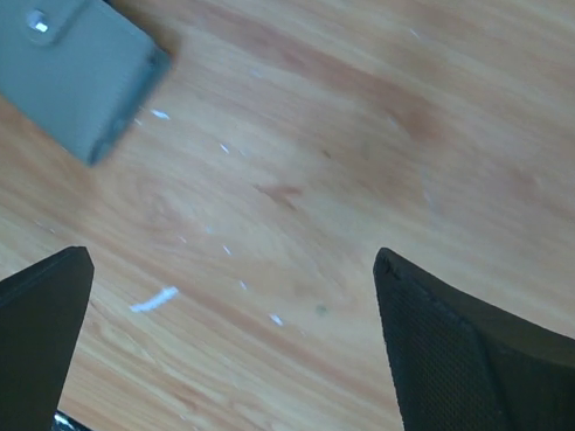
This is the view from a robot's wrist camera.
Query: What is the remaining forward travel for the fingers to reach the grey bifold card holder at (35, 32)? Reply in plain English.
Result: 13.1 cm ahead.
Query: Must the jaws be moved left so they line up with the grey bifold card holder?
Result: yes
